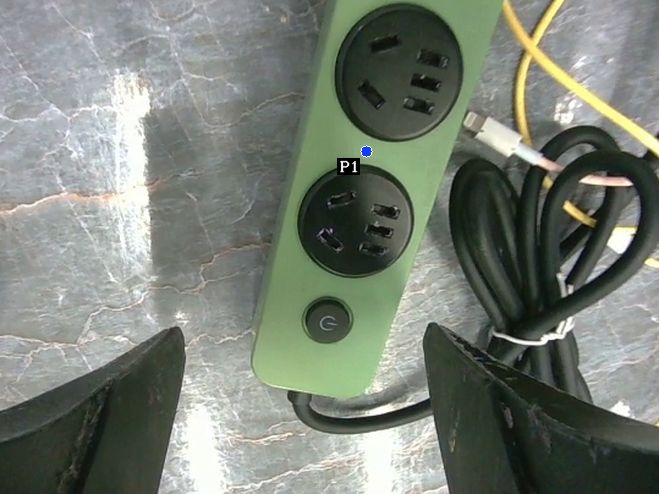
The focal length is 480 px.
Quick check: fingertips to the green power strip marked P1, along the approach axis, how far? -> 4.1cm along the approach axis.
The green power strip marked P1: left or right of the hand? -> That's right.
